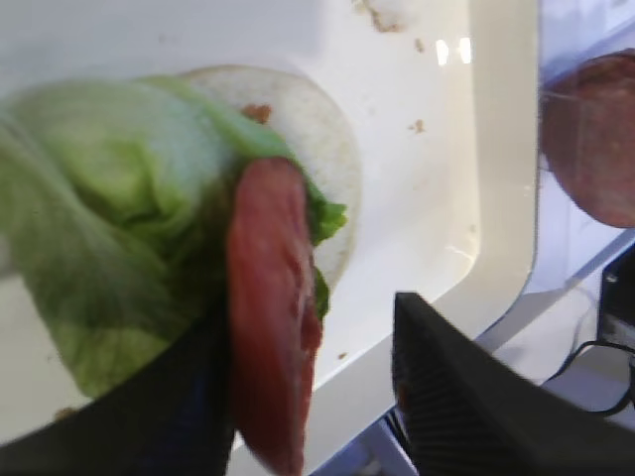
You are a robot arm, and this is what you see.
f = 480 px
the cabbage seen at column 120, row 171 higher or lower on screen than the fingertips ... Higher.
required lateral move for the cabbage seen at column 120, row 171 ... Left.
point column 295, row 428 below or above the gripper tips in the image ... Below.
